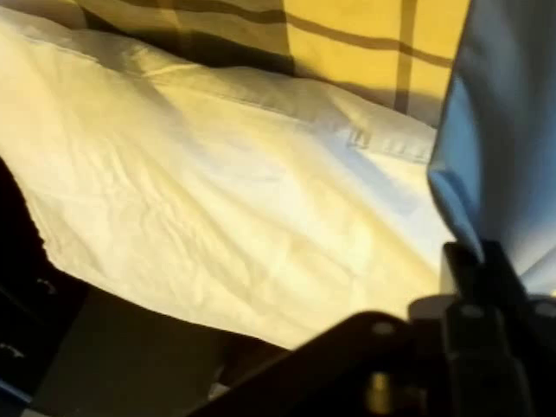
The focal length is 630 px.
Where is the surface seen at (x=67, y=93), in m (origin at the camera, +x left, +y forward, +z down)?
(0.144, 0.463, -0.080)

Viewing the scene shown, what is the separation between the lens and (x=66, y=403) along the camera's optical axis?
2.110m

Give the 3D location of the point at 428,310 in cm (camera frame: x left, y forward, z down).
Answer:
(-3.3, 13.6, 2.2)

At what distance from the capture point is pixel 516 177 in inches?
6.53

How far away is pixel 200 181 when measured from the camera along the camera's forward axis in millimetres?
463

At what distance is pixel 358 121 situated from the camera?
16.23 inches

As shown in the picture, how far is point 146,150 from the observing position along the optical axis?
1.534ft

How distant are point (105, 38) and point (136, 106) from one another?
54 mm

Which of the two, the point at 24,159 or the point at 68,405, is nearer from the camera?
the point at 24,159

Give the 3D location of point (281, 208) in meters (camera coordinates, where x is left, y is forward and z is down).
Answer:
(-0.003, 0.454, 0.000)

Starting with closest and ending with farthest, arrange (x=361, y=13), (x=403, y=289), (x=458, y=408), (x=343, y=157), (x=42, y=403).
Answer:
1. (x=458, y=408)
2. (x=361, y=13)
3. (x=343, y=157)
4. (x=403, y=289)
5. (x=42, y=403)

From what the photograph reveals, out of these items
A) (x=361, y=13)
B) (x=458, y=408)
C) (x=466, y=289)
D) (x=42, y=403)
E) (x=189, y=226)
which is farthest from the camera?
(x=42, y=403)

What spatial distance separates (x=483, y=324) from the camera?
0.118 m

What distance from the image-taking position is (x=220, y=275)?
1.921 feet

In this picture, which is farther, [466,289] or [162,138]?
[162,138]

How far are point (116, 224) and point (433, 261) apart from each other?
0.946 feet

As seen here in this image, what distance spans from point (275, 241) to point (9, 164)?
0.777 feet

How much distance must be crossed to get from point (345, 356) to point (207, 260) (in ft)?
1.534

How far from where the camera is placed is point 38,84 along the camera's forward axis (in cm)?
46.9

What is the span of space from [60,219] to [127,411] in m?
1.659

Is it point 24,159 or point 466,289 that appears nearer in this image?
point 466,289

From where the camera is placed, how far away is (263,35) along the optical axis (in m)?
0.414

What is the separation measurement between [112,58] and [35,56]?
0.172 feet
